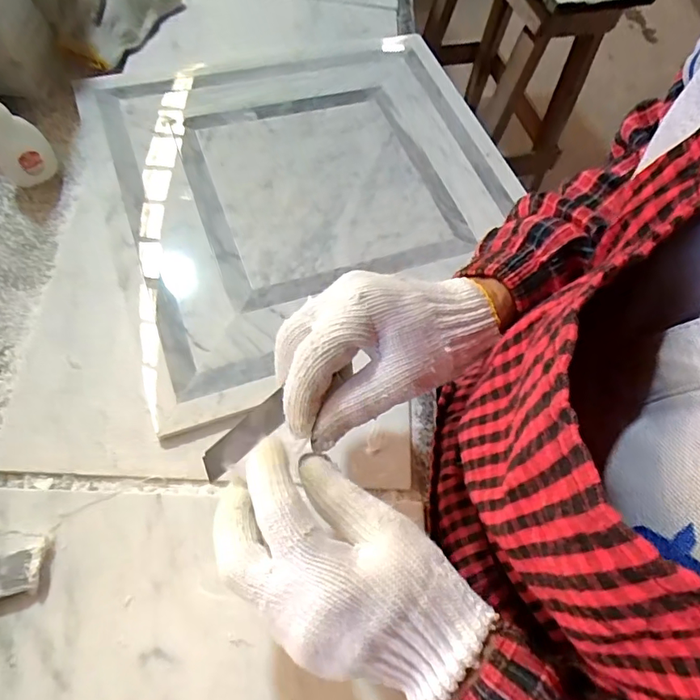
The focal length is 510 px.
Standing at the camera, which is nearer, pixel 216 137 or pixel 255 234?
pixel 255 234

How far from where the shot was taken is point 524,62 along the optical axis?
3.566ft

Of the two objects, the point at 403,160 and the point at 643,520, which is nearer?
the point at 643,520

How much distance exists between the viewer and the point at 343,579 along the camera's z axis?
228 mm

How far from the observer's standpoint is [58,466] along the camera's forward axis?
36.8 centimetres

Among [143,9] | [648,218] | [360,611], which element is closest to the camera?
[648,218]

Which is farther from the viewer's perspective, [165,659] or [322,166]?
[322,166]

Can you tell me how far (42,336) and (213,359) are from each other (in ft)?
0.472

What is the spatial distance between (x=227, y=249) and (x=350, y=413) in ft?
0.788

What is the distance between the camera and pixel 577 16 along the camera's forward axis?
1.045m

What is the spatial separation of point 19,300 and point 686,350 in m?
0.479

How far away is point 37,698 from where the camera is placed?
304 mm

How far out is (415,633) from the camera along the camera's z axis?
0.230 metres

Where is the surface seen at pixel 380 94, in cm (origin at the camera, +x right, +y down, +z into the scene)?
(3.3, -28.1, 56.3)

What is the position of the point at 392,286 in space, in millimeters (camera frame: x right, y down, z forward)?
(23, -34, 277)

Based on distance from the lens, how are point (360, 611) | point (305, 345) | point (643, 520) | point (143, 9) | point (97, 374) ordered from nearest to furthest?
1. point (643, 520)
2. point (360, 611)
3. point (305, 345)
4. point (97, 374)
5. point (143, 9)

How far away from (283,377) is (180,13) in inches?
22.61

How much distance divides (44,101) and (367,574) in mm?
615

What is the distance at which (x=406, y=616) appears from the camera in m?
0.230

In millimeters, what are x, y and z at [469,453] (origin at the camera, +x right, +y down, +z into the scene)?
(62, 54, 265)

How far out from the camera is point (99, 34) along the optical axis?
0.593m

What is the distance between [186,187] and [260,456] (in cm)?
32.1

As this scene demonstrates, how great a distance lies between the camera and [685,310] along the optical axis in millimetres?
192
